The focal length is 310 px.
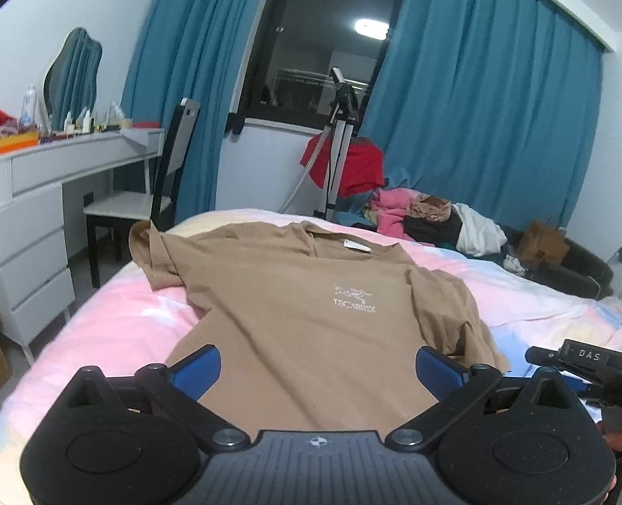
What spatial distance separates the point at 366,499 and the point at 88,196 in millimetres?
1908

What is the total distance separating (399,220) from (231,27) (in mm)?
1390

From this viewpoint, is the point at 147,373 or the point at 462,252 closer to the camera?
the point at 147,373

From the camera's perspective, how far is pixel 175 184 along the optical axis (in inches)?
57.53

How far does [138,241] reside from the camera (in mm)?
436

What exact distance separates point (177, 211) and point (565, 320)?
185.1cm

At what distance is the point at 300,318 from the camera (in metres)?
0.37

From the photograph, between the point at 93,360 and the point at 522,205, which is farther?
the point at 522,205

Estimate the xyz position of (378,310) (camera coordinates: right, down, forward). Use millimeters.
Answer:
(95, 82, 422)

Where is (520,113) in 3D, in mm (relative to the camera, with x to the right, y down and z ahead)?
(1257, -879, 1402)

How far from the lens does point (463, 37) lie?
4.190 feet

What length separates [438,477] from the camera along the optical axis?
4.3 centimetres

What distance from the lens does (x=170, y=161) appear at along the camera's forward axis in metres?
1.15

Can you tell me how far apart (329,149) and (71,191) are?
1.34 m

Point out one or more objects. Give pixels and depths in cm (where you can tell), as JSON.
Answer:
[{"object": "white dresser", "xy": [30, 236]}, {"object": "black chair", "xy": [153, 203], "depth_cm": 117.5}, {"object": "bed", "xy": [112, 330], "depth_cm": 27.7}, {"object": "tan T-shirt", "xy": [300, 318], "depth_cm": 37.3}, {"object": "red garment", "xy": [349, 166], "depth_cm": 133.7}]

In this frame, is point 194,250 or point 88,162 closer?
point 194,250

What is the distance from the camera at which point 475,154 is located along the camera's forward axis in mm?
1551

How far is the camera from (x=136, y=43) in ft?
4.33
